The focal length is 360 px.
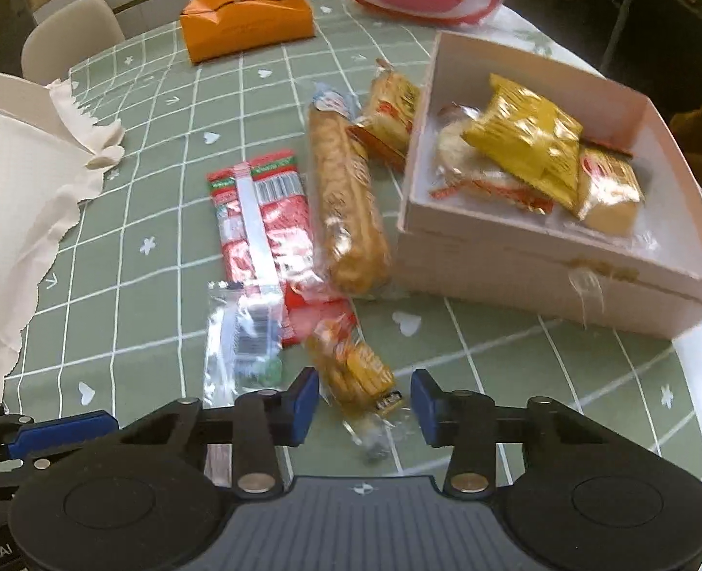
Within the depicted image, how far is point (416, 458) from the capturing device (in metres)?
0.16

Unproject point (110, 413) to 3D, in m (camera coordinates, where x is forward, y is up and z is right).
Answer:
(0.168, -0.074, -0.142)

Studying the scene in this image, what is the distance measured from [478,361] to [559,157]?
14.2 cm

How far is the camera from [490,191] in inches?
8.26

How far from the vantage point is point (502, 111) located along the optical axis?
20.2 cm

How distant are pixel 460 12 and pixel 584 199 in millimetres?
325

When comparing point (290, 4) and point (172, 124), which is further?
point (290, 4)

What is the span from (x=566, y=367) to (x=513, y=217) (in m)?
0.10

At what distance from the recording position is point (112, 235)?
23.0 centimetres

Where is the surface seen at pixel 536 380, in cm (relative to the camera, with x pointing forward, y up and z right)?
(16.8, -5.0, 9.8)

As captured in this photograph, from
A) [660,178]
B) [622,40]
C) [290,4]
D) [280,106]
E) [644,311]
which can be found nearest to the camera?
[644,311]

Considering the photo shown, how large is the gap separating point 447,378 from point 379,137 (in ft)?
0.50

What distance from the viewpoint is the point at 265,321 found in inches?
7.26

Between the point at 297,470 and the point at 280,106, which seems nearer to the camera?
the point at 297,470

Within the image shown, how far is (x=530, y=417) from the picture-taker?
81mm

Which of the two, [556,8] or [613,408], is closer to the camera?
[613,408]

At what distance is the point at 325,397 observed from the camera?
0.17 m

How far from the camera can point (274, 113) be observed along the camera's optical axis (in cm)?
28.3

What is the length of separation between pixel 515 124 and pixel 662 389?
196 millimetres

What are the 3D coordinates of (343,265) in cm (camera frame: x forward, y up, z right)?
(17.9, 1.0, -0.4)

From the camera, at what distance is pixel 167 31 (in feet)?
1.26

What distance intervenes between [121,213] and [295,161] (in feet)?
0.47

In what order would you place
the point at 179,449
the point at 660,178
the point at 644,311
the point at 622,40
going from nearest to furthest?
the point at 179,449
the point at 644,311
the point at 660,178
the point at 622,40
